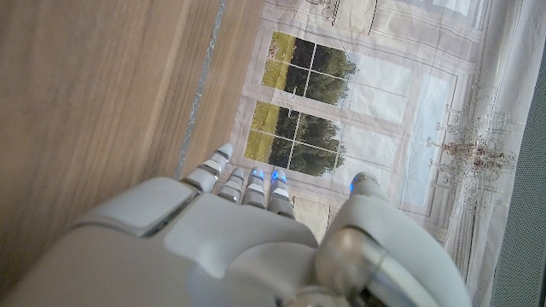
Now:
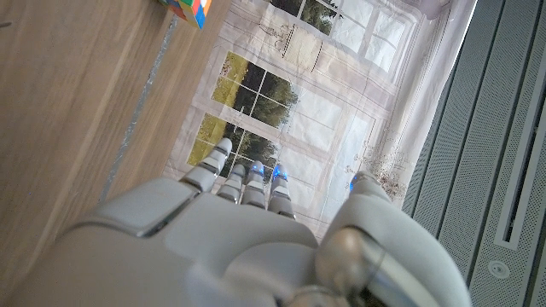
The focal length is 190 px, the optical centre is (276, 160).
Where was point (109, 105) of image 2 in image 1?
[178, 59]
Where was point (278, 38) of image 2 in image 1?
[325, 6]
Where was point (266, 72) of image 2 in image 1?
[316, 45]
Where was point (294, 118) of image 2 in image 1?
[355, 91]
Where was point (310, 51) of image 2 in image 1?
[364, 11]
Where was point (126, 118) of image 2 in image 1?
[193, 86]
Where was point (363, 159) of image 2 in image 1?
[449, 128]
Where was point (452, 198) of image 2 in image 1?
out of view
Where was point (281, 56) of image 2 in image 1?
[330, 25]
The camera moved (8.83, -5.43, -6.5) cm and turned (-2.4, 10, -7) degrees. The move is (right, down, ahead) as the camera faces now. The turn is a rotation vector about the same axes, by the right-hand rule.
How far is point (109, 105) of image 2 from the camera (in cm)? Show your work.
In image 1: (178, 59)
Lens distortion: small, but non-square pixels can throw off triangulation
Depth ≈ 23.8 cm
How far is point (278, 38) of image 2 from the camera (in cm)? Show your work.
In image 1: (325, 6)
Lens distortion: small, but non-square pixels can throw off triangulation
Depth ≈ 61.0 cm
